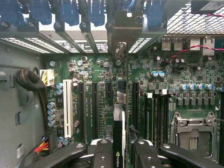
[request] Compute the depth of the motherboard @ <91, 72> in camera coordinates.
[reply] 8.8 inches
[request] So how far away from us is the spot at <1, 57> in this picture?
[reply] 5.6 inches
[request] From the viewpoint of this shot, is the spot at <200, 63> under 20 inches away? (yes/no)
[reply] yes
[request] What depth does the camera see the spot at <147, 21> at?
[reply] 4.4 inches
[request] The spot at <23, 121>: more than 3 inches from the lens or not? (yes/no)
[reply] yes
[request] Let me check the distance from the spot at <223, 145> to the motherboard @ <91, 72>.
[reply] 9.6 inches
